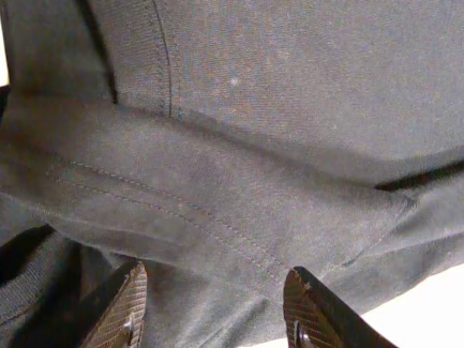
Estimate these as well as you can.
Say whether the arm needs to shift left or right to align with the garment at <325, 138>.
From what I can see, right.
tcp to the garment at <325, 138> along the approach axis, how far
Approximately 77 mm.
